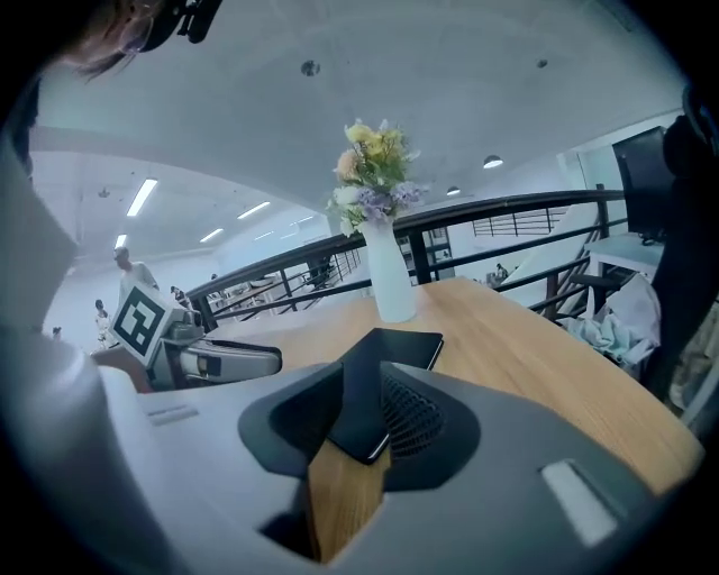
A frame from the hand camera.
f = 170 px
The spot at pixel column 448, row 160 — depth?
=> Approx. 3.869 meters.
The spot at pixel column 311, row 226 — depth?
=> Approx. 5.134 meters.
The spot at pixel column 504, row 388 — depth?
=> Approx. 0.141 meters.
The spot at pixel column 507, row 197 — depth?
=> Approx. 0.574 meters.
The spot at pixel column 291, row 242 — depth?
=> Approx. 5.141 meters.
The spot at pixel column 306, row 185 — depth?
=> Approx. 3.152 meters.
